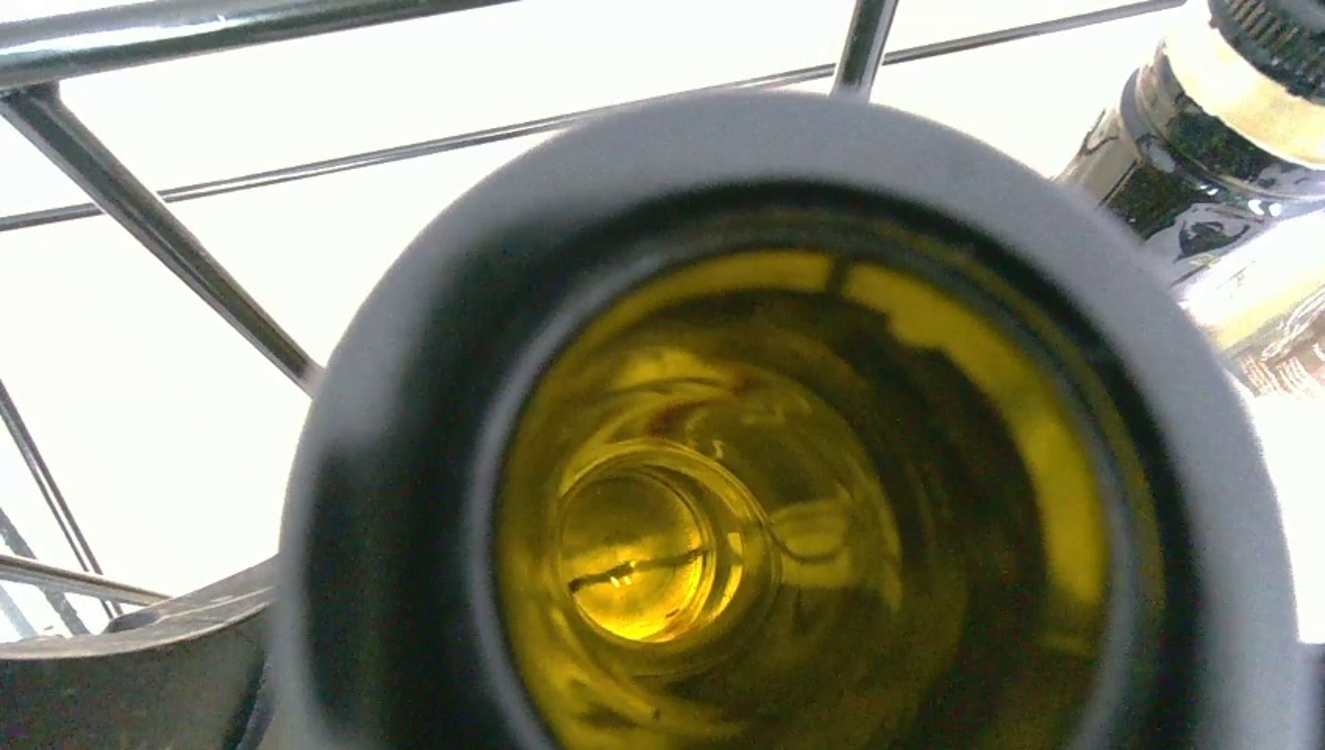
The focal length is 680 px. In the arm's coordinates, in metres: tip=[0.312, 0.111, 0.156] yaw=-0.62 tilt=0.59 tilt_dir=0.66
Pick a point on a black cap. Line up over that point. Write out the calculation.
Black cap: at (1272, 30)
Where the gripper would land: (589, 342)
Gap right in the picture ≈ 0.056 m
Gap up in the picture ≈ 0.079 m
Picture right, in the arm's axes = (cos(yaw), sin(yaw)) = (cos(-0.62), sin(-0.62)) = (0.814, -0.581)
Picture up, in the arm's axes = (-sin(yaw), cos(yaw)) = (0.581, 0.814)
Move = gap right * picture right + gap up * picture up = 0.056 * (0.814, -0.581) + 0.079 * (0.581, 0.814) = (0.091, 0.032) m
New position = tip + move = (0.312, 0.111) + (0.091, 0.032) = (0.403, 0.143) m
Distance to move = sqrt(0.091^2 + 0.032^2) = 0.096 m
Already lined up (within 0.02 m)? 0.096 >= 0.02, so no
